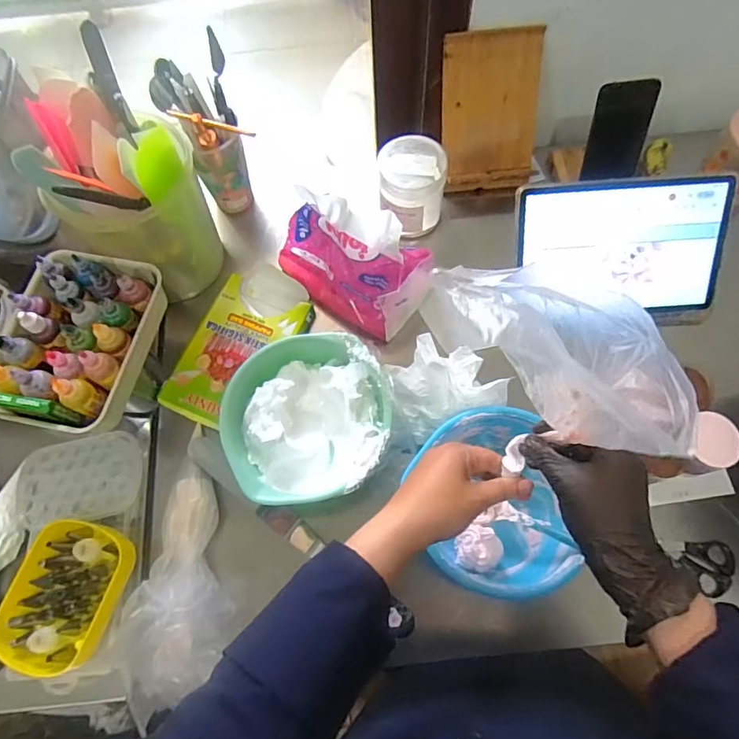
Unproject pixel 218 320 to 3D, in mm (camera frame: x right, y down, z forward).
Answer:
(-195, -64, 657)

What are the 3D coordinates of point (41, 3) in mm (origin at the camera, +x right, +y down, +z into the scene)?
(-1116, -1246, 1712)

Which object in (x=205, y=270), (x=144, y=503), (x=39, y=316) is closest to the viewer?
(x=39, y=316)

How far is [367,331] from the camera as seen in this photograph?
0.646 metres

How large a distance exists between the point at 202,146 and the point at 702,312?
0.652 m

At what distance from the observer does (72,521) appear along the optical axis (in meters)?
0.544

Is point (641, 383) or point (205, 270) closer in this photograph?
point (641, 383)

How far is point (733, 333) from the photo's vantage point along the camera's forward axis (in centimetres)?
68.6

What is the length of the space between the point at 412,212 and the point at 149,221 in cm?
31.7

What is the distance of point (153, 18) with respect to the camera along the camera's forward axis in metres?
1.765

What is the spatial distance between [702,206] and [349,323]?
1.429 ft

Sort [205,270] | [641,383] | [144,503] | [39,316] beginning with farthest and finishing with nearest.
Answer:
[205,270] → [144,503] → [39,316] → [641,383]

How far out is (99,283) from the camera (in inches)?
20.99

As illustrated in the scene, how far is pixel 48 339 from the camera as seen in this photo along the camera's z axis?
20.99 inches

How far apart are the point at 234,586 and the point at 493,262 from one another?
53.1 cm

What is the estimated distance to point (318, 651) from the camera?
34.1 centimetres

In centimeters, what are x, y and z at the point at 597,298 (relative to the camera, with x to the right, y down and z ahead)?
(28.9, -9.0, 63.9)

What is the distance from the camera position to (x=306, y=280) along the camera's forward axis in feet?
2.179

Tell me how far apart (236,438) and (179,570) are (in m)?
0.147

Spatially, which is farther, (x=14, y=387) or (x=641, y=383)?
(x=14, y=387)

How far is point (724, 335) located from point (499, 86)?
0.454m

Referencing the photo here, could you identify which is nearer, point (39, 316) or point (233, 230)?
point (39, 316)

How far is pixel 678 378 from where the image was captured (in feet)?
1.086
